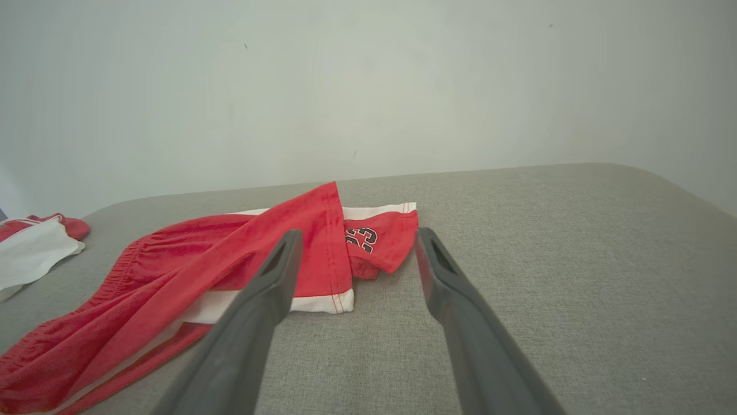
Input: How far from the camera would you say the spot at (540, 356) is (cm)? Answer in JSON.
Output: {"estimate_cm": 18.5}
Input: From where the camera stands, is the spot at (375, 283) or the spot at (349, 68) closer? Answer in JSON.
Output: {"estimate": "spot at (375, 283)"}
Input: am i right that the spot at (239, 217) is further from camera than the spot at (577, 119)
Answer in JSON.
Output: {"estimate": false}
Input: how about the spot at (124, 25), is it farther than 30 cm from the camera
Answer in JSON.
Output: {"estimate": true}
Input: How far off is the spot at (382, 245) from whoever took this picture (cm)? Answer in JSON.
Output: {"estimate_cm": 28.8}
